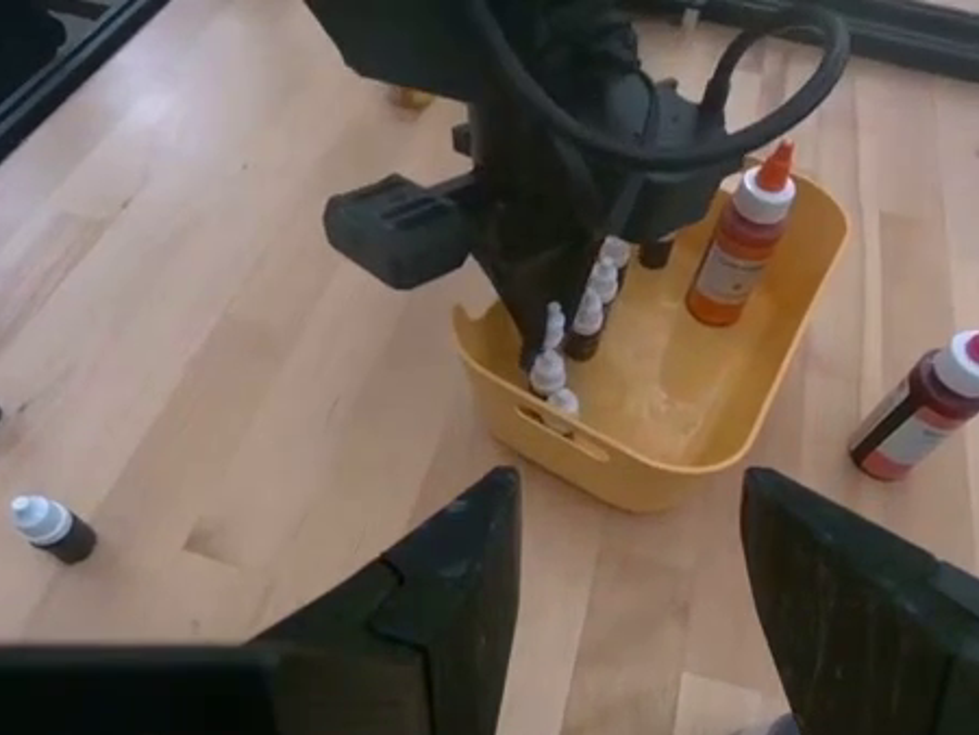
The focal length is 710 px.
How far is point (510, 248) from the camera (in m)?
0.29
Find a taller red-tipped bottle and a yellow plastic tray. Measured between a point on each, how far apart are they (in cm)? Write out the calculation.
Taller red-tipped bottle: at (940, 394), depth ≈ 32.0 cm
Yellow plastic tray: at (675, 383), depth ≈ 39.4 cm
Gap across the image ≈ 10.8 cm
Depth gap = 39.4 - 32.0 = 7.4 cm
Distance = √(gap across the image² + depth gap²) = √(10.8² + 7.4²) = 13.1 cm
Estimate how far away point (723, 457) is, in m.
0.32
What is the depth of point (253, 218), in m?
0.44
